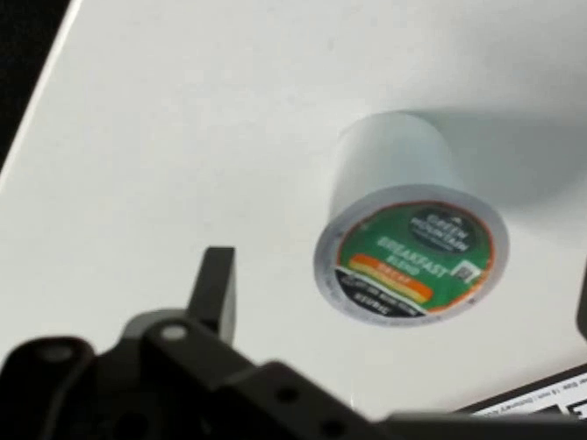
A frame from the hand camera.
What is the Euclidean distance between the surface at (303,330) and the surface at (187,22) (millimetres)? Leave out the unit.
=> 129
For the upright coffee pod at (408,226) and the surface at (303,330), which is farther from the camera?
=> surface at (303,330)
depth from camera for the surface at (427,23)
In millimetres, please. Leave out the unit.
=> 172
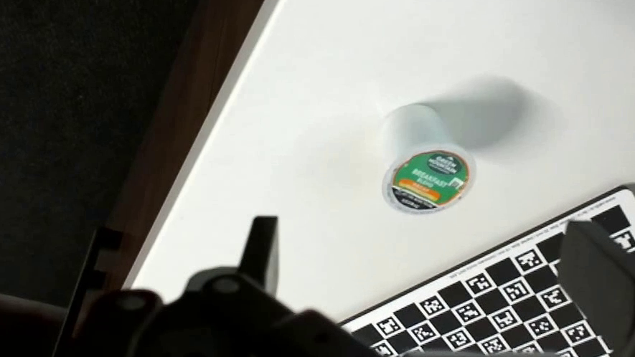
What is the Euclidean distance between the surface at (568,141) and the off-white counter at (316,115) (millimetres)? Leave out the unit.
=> 157
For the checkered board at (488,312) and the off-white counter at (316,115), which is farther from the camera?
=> checkered board
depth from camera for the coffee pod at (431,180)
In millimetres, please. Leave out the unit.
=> 269
